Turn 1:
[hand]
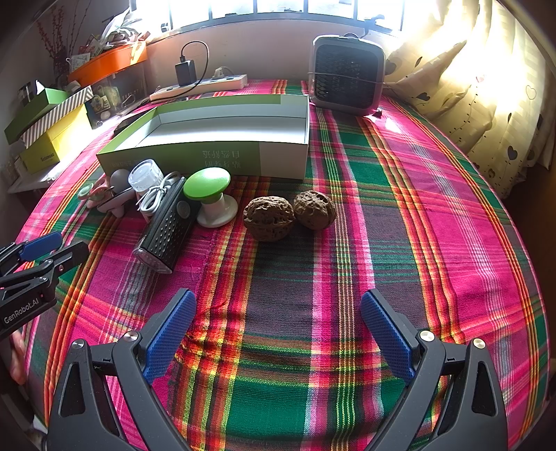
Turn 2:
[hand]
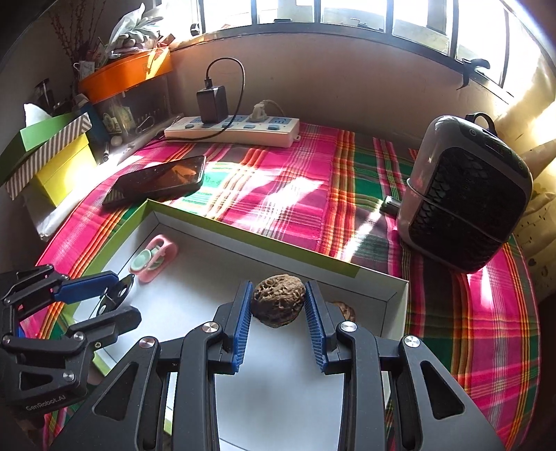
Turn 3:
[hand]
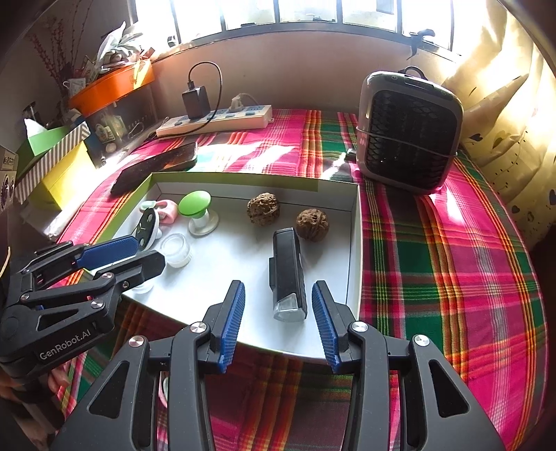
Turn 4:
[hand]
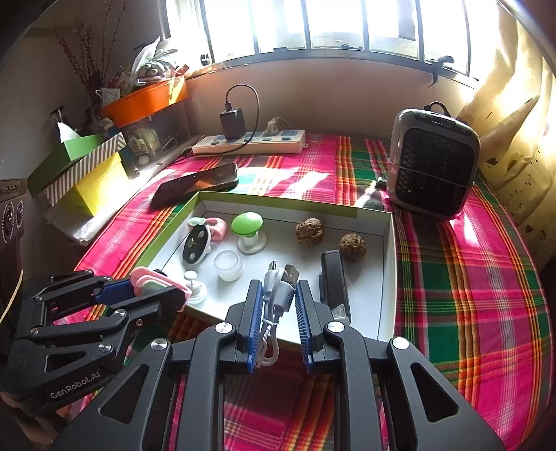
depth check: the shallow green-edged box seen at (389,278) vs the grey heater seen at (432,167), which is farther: the grey heater
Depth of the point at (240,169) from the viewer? 376 millimeters
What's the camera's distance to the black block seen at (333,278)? 167 millimeters
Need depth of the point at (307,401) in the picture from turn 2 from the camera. 106 millimeters
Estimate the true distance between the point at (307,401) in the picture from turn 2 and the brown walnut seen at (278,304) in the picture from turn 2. 78 millimeters
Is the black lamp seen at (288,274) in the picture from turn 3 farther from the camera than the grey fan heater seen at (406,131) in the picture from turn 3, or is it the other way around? the grey fan heater
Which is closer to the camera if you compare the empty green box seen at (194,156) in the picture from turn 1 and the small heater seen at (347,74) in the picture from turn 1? the empty green box
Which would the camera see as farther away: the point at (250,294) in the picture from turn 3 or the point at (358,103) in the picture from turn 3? the point at (358,103) in the picture from turn 3
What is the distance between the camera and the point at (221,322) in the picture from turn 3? 82 millimeters
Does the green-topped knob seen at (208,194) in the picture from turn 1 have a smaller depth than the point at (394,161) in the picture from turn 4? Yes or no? yes
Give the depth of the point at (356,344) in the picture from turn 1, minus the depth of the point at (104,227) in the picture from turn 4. -222 millimeters
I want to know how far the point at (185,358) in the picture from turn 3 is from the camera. 60 millimeters
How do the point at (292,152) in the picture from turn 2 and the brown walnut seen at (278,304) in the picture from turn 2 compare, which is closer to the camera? the brown walnut seen at (278,304) in the picture from turn 2
